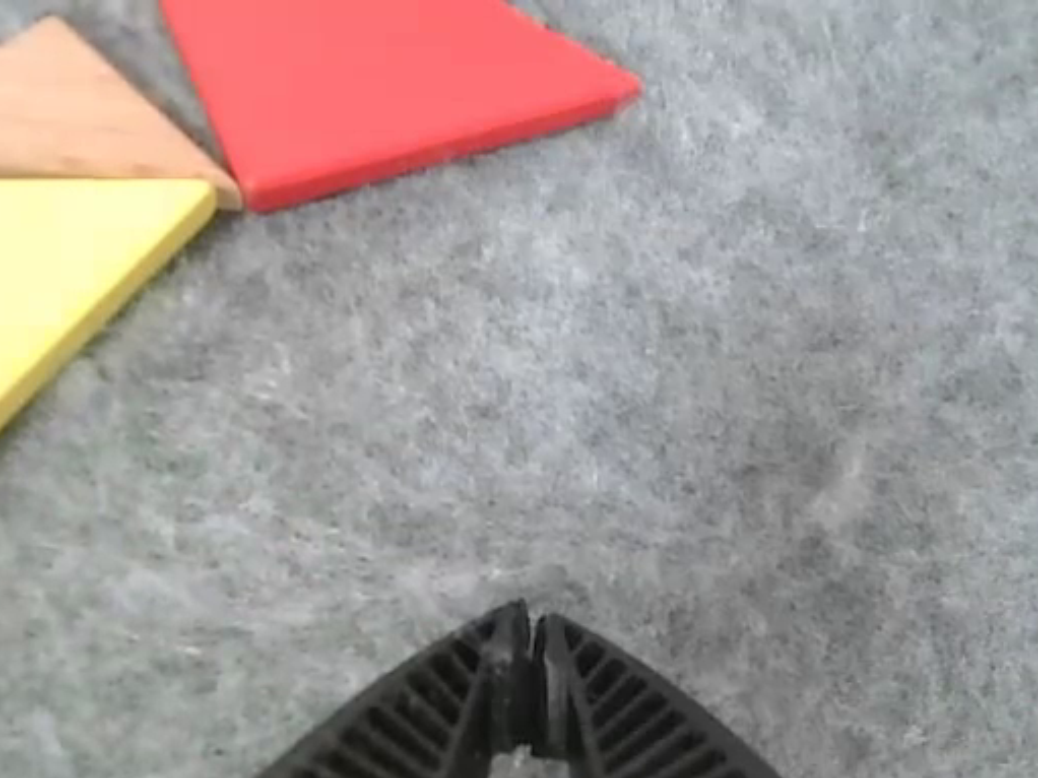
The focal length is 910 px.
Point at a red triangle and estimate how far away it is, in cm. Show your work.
Location: (391, 82)
Edges: (204, 105), (618, 105)
Apparent span = 618 - 204 = 414 px
Real span ~ 6.6 cm
Depth = focal length * real span / apparent span = 910 * 6.6 / 414 = 14.5 cm
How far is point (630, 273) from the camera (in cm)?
16.0
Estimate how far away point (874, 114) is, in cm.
17.9
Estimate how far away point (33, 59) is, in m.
0.125
